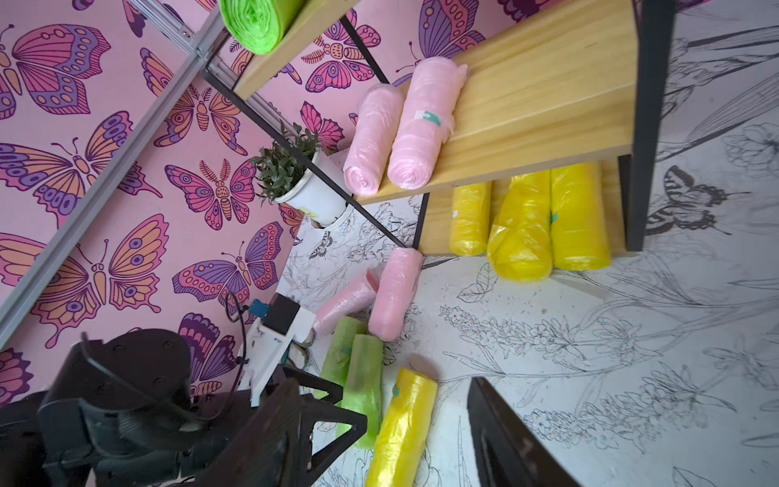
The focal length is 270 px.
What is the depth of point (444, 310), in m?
0.41
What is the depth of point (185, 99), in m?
0.66
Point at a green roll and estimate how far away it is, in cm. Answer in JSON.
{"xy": [258, 21], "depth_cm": 19.6}
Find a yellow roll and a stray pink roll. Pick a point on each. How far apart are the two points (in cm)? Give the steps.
Yellow roll: pixel (401, 438), depth ≈ 32.4 cm
Stray pink roll: pixel (382, 102), depth ≈ 34.7 cm
Offset across the image ≈ 38.2 cm
Depth offset = 34.7 - 32.4 = 2.3 cm
Straight-line distance = √(offset across the image² + depth offset²) = √(38.2² + 2.3²) = 38.3 cm
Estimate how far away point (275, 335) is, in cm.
26.5
